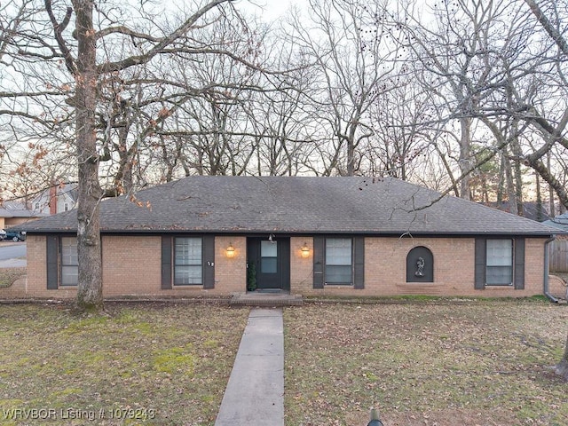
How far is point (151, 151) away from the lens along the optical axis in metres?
7.97

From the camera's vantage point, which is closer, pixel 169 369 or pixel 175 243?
pixel 169 369

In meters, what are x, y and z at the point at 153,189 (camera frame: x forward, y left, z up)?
(14.38, 5.36, 0.97)

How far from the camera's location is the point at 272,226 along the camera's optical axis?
12102 mm

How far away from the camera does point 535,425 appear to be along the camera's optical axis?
4633 millimetres

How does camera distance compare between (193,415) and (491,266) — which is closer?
(193,415)

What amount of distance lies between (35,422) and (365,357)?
5.45 metres

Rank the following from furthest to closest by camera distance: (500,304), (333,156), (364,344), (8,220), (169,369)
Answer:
(8,220) > (333,156) > (500,304) > (364,344) > (169,369)

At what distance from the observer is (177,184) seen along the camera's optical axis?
15055mm

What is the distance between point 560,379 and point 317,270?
24.0 ft

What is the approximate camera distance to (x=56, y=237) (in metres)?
11.9

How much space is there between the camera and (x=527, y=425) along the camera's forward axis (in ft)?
15.2

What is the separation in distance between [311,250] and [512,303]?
6957mm

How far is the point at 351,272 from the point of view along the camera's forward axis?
12445mm

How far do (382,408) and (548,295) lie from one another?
34.5ft

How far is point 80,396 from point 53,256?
8226 millimetres

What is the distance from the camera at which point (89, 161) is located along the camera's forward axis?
30.0 feet

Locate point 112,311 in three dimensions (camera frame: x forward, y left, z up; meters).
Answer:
(9.88, 4.86, -2.80)

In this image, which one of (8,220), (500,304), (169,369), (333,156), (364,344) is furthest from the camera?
(8,220)

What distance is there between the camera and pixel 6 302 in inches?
445

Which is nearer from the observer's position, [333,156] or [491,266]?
[491,266]

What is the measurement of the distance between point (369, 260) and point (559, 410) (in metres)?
7.48

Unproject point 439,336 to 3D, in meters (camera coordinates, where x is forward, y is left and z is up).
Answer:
(8.29, -3.70, -2.94)
